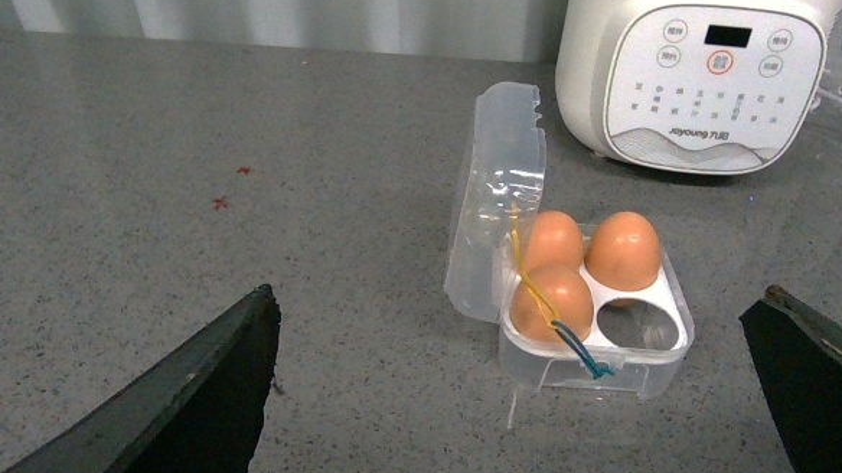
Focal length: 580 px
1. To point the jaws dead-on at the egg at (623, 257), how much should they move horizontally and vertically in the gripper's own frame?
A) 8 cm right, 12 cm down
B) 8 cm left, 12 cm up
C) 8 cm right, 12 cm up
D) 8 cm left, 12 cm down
A)
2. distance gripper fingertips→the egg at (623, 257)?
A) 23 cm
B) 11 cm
A)
